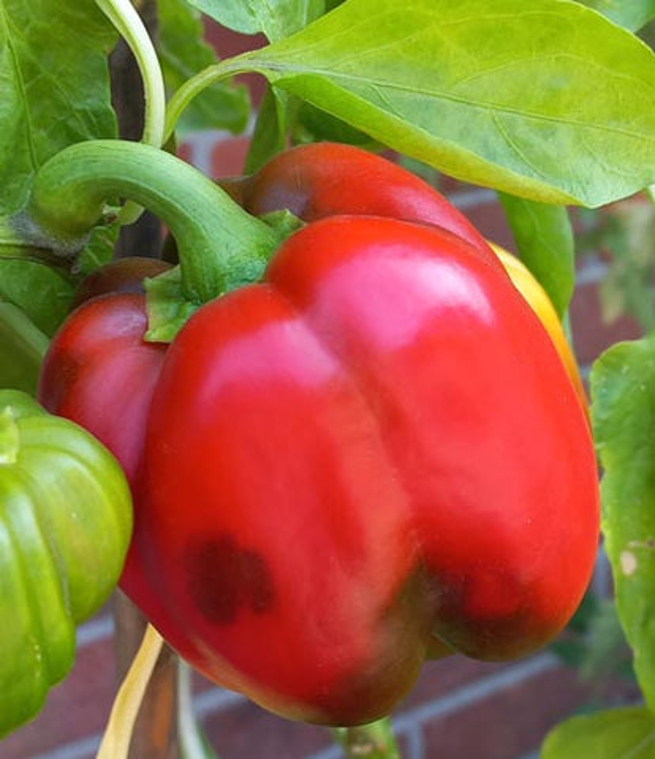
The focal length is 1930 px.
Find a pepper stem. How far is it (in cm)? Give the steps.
Location: (159, 190)
Edge pixels: (35, 177), (272, 250)
Apparent size = sqrt((272 - 35)**2 + (250 - 177)**2) = 248 px
True size ~ 4.1 cm
Distance from the camera = focal length * true size / apparent size = 1930 * 4.1 / 248 = 31.9 cm
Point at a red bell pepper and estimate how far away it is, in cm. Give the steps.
Location: (350, 470)
Edge pixels: (132, 484), (592, 451)
Apparent size = sqrt((592 - 132)**2 + (484 - 451)**2) = 461 px
True size ~ 7.4 cm
Distance from the camera = focal length * true size / apparent size = 1930 * 7.4 / 461 = 31.0 cm
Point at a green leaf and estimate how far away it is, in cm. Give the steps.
Location: (545, 245)
Edge pixels: (522, 198), (565, 312)
Apparent size = sqrt((565 - 522)**2 + (312 - 198)**2) = 122 px
True size ~ 2.7 cm
Distance from the camera = focal length * true size / apparent size = 1930 * 2.7 / 122 = 42.7 cm
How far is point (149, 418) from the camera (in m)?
0.310
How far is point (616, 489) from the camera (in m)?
0.416
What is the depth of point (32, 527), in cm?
27.2
